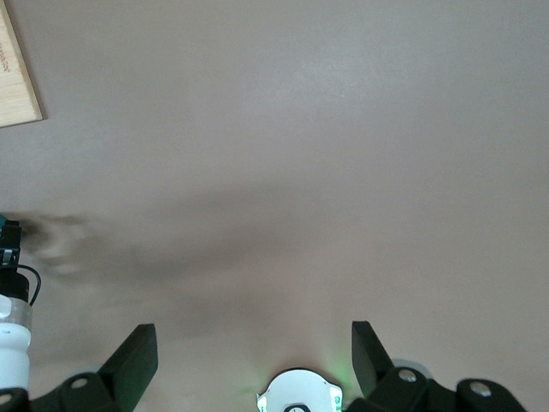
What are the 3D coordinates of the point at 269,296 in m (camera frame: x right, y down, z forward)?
(-0.014, 0.184, 0.686)

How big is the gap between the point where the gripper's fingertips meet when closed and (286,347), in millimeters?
602

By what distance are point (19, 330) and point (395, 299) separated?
2.127 feet

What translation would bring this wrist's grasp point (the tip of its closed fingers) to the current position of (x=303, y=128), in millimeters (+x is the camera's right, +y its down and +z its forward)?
(59, -203, 437)

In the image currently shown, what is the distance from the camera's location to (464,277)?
662 millimetres

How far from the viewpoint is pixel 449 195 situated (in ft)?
2.043

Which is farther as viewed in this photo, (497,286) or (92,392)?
(497,286)

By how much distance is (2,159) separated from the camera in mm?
630

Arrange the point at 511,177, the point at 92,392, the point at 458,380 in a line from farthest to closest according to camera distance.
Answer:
the point at 458,380 → the point at 511,177 → the point at 92,392

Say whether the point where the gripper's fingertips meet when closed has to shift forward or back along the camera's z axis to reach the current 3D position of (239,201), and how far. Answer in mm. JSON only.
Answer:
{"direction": "forward", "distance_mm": 474}

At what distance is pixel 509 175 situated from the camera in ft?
2.001

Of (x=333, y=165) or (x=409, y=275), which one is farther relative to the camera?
(x=409, y=275)

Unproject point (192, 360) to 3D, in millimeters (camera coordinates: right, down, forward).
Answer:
(-186, 338, 730)

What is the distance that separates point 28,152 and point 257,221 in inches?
17.93

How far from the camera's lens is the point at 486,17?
54.8 centimetres

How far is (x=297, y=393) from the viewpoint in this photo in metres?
0.672

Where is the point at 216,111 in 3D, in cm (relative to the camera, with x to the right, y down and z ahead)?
(-10.8, -17.4, 59.9)

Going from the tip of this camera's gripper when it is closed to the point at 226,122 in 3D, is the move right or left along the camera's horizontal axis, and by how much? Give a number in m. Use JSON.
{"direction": "left", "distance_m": 0.081}

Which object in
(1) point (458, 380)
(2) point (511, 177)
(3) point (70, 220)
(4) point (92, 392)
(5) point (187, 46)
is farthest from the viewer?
(1) point (458, 380)

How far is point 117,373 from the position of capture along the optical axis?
0.114 metres

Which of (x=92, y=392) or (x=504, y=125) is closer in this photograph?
(x=92, y=392)

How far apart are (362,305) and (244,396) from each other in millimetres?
344

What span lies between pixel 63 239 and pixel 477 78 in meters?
0.838

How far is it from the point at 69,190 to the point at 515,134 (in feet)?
2.761

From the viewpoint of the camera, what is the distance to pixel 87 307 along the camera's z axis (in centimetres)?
70.5

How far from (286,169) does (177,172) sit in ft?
0.676

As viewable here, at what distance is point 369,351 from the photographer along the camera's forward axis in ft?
0.398
